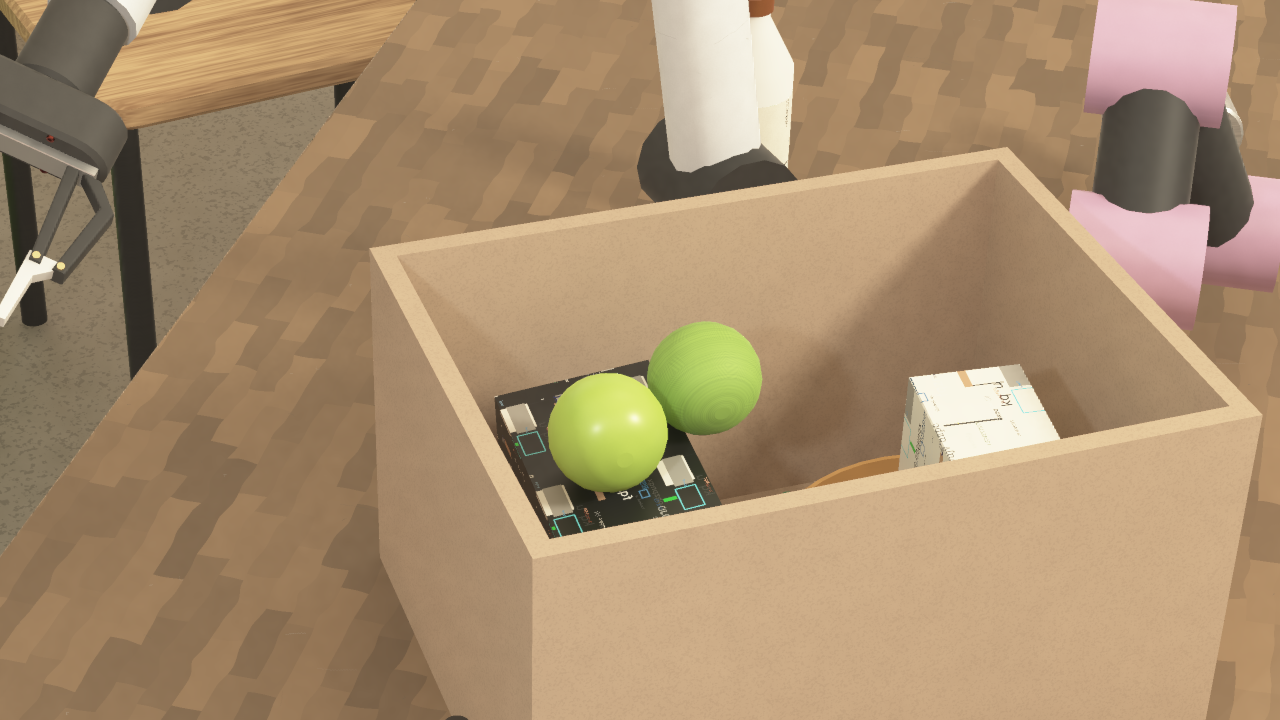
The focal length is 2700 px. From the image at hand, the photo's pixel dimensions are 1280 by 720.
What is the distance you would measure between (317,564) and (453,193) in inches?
17.92

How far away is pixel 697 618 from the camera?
135.0 centimetres

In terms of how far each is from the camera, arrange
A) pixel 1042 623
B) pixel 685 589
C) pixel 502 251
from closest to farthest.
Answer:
pixel 685 589 < pixel 1042 623 < pixel 502 251

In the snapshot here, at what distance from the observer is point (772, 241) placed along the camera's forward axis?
1.605 m

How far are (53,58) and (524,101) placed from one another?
627 millimetres

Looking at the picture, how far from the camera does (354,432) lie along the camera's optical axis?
1.756 metres

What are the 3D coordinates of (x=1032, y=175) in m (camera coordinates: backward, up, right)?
(-1.615, 0.110, 0.235)

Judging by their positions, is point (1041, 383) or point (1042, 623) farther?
point (1041, 383)

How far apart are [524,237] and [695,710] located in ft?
1.019

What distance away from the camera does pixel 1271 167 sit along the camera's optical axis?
2083 mm

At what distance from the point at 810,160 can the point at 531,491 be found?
651mm

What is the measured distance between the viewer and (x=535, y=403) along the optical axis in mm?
1532

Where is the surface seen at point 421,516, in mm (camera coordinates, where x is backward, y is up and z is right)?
(-1514, -88, -122)

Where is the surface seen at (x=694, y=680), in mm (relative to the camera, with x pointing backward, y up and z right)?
(-1372, -163, 28)

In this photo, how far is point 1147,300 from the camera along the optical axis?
1501 mm

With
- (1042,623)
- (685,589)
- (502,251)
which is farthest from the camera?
(502,251)

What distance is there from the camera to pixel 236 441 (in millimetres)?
1744

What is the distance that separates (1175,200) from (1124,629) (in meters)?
0.297

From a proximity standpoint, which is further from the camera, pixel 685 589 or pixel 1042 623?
pixel 1042 623

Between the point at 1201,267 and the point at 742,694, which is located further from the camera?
the point at 1201,267

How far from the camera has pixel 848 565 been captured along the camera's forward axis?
4.481ft

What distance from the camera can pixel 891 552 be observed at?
137.1 cm

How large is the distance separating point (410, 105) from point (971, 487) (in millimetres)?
880
